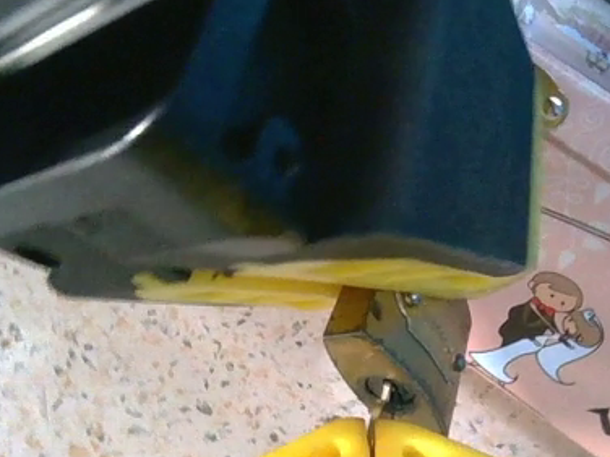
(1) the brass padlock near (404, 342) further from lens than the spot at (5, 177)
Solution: yes
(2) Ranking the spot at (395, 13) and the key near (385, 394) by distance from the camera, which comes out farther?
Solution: key near (385, 394)
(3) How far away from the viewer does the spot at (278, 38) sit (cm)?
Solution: 5.6
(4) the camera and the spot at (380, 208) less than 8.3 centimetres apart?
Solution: yes
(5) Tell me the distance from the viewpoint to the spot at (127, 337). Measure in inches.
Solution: 7.2
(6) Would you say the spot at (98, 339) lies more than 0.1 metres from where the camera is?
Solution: yes
